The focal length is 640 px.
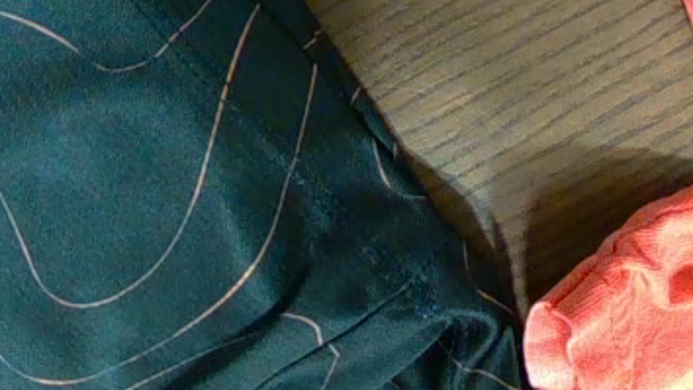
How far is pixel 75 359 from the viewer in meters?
0.161

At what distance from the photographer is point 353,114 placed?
0.487 ft

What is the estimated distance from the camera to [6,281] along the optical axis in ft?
0.513

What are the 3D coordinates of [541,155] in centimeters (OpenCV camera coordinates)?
(4.8, -1.0, 15.3)

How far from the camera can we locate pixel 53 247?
0.154 m

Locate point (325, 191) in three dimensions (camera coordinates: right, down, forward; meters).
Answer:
(-0.004, -0.001, 0.148)

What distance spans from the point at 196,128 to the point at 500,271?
8.2 centimetres

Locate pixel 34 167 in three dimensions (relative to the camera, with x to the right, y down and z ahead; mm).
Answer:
(-70, -6, 153)

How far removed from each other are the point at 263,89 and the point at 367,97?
0.024 m

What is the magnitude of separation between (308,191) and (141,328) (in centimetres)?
5.3

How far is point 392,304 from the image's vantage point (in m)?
0.148

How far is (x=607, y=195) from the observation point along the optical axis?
0.511 ft

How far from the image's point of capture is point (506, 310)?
158 mm

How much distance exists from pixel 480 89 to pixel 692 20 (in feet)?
0.167

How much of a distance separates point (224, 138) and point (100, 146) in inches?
1.11

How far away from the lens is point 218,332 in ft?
0.511

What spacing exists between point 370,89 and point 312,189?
27mm

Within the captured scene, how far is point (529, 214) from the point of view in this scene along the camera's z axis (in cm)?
15.7
